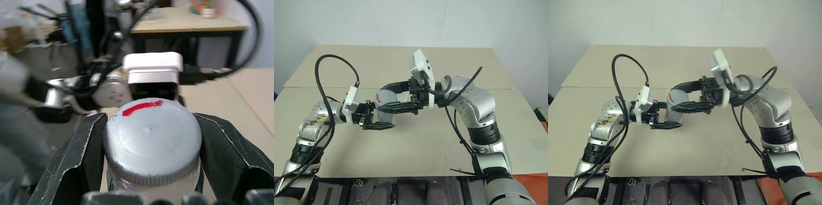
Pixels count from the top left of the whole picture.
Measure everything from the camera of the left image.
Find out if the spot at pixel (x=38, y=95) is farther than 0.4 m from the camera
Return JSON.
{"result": false}
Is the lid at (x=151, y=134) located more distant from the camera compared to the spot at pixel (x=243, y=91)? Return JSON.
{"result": false}
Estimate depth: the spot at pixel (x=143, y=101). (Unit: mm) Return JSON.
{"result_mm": 100}
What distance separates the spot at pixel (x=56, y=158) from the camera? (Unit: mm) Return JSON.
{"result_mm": 62}
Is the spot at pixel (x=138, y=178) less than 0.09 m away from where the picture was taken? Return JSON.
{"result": true}
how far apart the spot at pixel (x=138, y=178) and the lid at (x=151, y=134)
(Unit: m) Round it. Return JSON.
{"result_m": 0.02}
